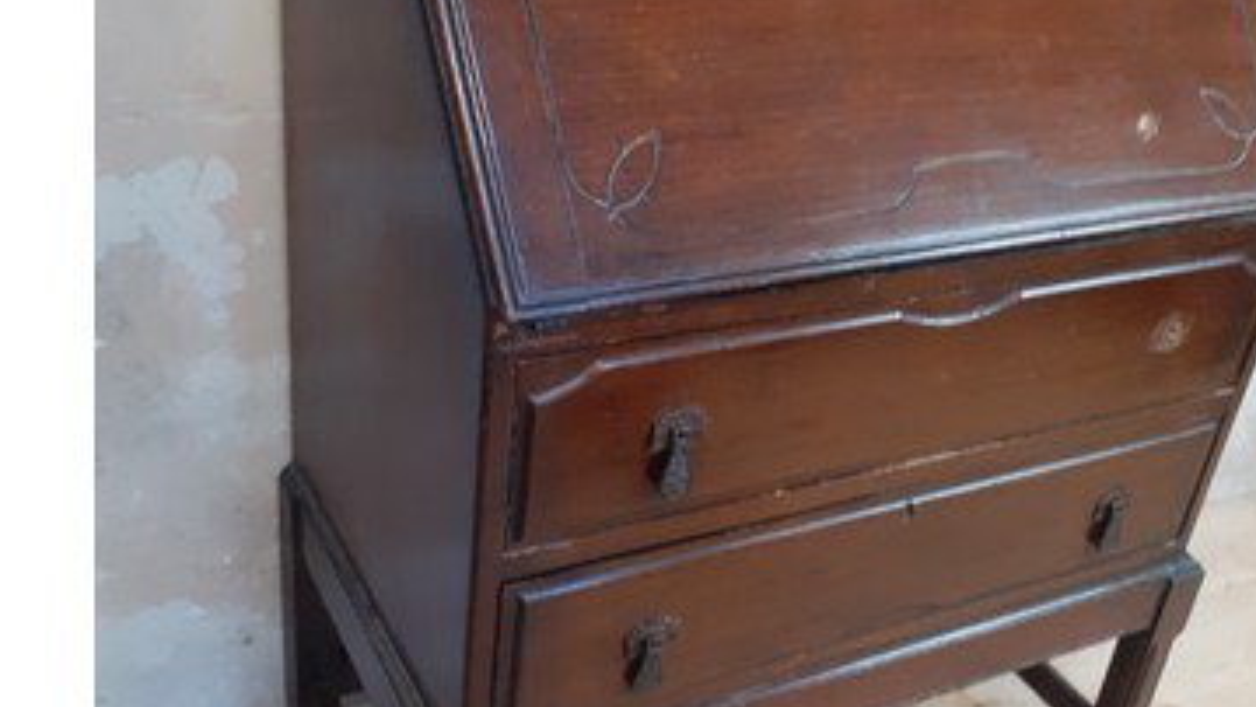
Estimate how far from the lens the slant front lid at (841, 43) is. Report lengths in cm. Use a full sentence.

From the lens, the slant front lid at (841, 43) is about 154.4 centimeters away.

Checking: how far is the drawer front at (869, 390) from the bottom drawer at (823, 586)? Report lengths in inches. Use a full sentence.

The straight-line distance between the drawer front at (869, 390) and the bottom drawer at (823, 586) is 8.2 inches.

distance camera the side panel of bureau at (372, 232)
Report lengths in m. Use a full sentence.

The side panel of bureau at (372, 232) has a depth from the camera of 1.605 meters.

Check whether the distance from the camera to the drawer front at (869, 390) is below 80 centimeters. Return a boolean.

false

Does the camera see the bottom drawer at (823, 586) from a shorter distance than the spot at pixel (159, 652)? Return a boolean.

true

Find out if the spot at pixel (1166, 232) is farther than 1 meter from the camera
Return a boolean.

true

